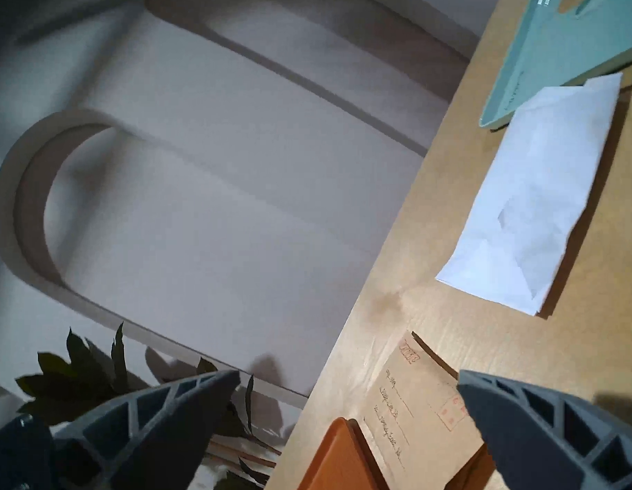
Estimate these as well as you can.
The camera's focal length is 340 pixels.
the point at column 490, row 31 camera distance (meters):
0.58
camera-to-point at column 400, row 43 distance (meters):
1.82
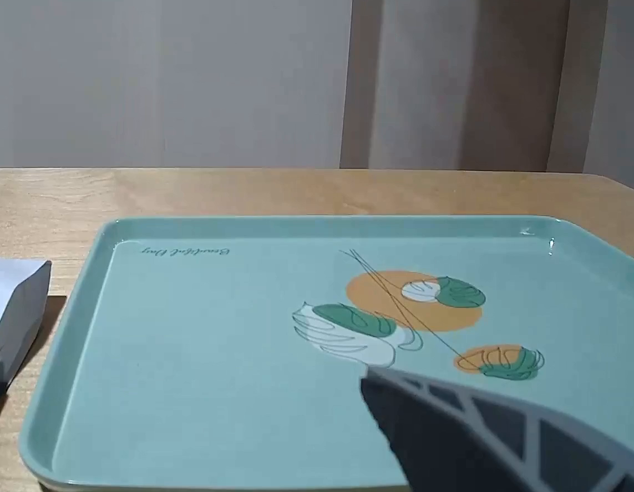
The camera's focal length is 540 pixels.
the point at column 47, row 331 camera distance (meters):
0.25
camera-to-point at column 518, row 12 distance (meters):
1.75
